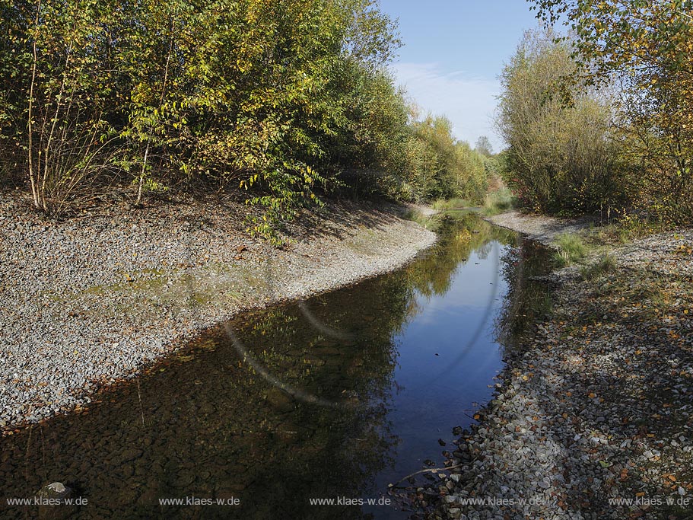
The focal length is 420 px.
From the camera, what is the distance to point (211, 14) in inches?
628

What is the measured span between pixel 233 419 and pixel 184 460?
1451mm

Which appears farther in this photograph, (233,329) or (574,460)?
(233,329)

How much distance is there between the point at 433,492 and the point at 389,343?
684cm

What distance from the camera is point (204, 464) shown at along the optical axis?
283 inches

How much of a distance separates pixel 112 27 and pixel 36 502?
15.5 m

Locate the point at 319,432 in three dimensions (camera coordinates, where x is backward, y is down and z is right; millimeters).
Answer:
(-8315, 3399, -539)

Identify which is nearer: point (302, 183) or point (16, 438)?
point (16, 438)

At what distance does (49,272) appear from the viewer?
13233mm

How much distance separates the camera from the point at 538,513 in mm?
5791

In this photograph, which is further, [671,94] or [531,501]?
[671,94]

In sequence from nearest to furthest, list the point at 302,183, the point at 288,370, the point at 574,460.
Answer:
the point at 574,460
the point at 288,370
the point at 302,183

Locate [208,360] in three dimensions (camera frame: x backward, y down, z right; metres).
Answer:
(-11.15, 2.65, -3.63)

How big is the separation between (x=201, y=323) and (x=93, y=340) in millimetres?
3082

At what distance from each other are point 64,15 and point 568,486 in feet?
60.1

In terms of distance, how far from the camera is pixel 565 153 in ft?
125

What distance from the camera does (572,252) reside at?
23.6m

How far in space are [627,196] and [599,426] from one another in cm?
2918

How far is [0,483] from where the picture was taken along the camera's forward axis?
660cm

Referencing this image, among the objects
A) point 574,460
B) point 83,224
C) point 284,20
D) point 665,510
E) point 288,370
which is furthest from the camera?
point 284,20

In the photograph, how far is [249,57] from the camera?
58.6ft

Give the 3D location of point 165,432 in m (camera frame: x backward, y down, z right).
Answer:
(-8.06, 3.28, -3.45)

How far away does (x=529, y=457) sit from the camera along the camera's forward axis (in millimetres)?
7046
